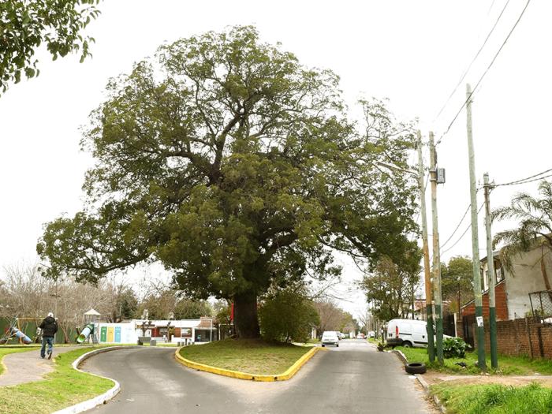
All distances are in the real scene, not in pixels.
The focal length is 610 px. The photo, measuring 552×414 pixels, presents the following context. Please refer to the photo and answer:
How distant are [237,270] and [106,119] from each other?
900cm

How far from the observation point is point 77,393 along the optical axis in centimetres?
1309

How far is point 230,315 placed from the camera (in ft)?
144

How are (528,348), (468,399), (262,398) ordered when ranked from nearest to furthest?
(468,399), (262,398), (528,348)

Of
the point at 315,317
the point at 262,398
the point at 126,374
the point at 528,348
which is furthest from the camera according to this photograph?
the point at 315,317

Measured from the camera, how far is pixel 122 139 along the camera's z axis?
27.0m

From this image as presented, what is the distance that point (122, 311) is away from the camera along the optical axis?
7492cm

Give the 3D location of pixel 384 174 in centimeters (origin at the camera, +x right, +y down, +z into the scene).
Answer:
(465, -139, 2668)

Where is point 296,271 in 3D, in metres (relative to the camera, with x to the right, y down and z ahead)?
(1.07, 3.34, 31.80)

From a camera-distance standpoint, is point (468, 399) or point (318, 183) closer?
point (468, 399)

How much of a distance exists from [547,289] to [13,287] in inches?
1715

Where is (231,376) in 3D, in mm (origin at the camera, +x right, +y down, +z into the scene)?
(-1379, 5227, 18859)

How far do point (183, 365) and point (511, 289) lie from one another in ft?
72.7

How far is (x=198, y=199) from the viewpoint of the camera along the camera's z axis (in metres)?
25.0

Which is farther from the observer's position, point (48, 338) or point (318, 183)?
point (318, 183)

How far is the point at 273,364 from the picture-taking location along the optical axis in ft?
67.3

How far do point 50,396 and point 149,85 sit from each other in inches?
734

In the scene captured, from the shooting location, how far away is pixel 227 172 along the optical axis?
1010 inches

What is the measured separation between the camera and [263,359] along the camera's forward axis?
850 inches

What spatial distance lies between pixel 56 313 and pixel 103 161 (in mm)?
27715

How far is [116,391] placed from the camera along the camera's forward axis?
47.9ft

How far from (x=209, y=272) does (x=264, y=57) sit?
32.1 ft

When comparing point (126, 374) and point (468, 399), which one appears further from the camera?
point (126, 374)
